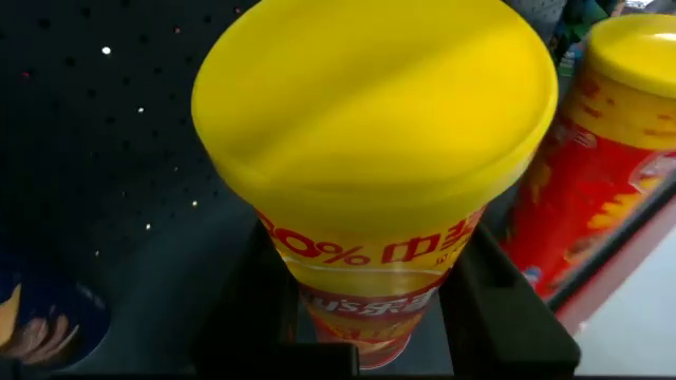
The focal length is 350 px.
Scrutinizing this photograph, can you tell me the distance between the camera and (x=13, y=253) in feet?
0.755

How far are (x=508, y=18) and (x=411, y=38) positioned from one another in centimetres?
2.0

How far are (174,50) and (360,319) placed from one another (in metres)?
0.289

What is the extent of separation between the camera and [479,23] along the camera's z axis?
0.066 metres

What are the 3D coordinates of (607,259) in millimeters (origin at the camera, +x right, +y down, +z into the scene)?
(248, 57, 319)

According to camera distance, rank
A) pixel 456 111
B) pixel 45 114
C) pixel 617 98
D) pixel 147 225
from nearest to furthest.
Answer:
pixel 456 111 → pixel 617 98 → pixel 45 114 → pixel 147 225

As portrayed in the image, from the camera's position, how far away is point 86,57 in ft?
0.836

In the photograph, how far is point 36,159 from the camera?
0.273 metres

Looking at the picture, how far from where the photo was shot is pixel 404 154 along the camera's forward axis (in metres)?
0.054

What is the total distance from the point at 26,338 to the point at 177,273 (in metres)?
0.117

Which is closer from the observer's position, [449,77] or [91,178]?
[449,77]

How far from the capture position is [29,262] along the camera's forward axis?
241 mm

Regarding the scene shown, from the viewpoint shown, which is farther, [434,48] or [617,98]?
[617,98]

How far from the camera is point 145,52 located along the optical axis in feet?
0.902

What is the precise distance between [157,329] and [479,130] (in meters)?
0.339

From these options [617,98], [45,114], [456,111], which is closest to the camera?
[456,111]

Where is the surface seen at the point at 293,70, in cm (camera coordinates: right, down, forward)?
(-0.9, -2.4, 6.4)

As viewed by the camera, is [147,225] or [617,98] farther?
[147,225]

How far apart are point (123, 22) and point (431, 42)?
0.927ft

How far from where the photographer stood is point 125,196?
0.330 metres

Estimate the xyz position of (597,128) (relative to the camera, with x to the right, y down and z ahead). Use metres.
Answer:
(0.138, -0.038, 0.185)

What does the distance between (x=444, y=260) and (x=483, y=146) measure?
0.096 feet

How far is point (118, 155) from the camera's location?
30.8 centimetres
